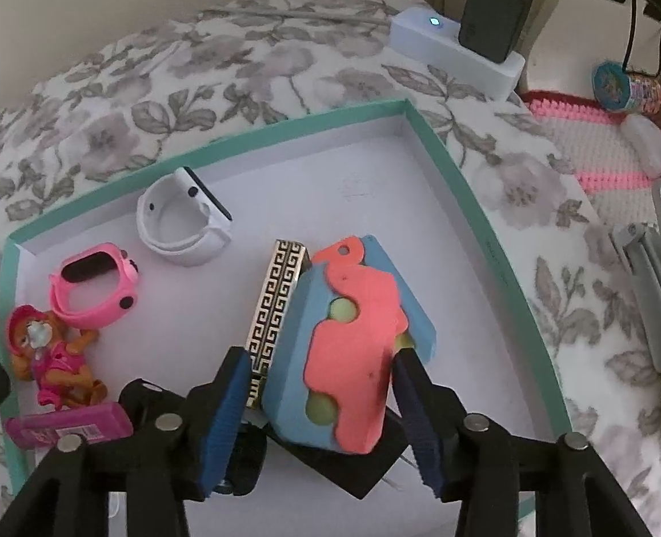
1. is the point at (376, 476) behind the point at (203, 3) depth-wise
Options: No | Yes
No
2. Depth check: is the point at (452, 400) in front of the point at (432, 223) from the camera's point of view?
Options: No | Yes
Yes
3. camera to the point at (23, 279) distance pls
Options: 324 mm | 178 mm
178 mm
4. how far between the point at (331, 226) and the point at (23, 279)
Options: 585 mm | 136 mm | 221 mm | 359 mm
221 mm
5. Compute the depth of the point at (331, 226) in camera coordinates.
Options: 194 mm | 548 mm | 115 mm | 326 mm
194 mm
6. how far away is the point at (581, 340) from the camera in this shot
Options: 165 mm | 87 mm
165 mm
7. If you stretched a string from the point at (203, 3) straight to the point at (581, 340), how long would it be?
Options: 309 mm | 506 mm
506 mm
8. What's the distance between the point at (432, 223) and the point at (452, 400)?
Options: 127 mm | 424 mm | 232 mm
127 mm
